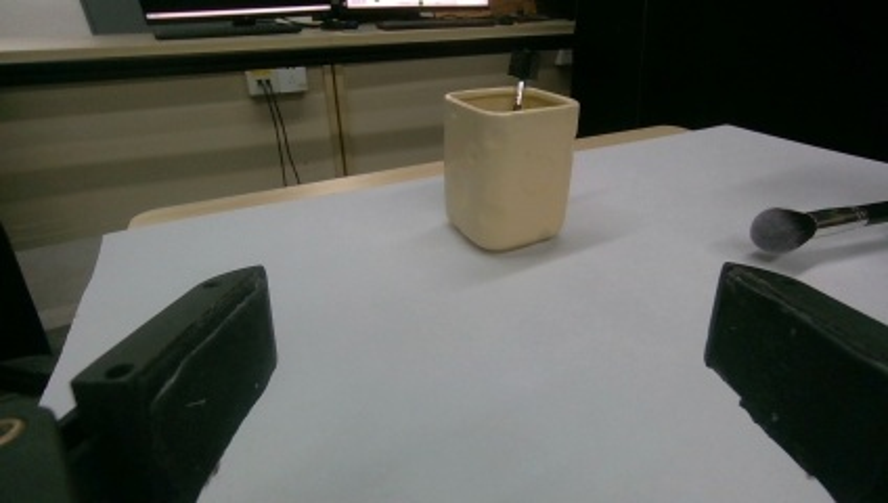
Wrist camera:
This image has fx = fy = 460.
If this photo were printed and then turned round through a full circle, which side would the makeup brush at pixel column 784, row 227 be on, right or left? Return JSON. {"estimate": "right"}
Viewing this image upside down (turned, not mirrored), which side of the makeup brush at pixel column 784, row 227 is the cup at pixel column 507, row 145 on, left or right? Return JSON. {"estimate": "right"}
